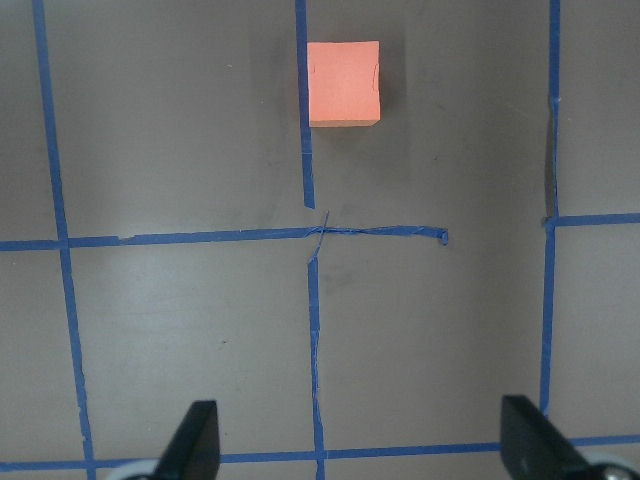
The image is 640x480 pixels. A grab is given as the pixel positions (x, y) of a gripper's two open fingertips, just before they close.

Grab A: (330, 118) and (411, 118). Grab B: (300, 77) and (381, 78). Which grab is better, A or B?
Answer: B

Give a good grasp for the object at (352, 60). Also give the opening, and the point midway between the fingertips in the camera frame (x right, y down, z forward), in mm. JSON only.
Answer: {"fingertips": [[297, 88], [385, 87]], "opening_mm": 80, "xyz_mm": [18, -139, 419]}

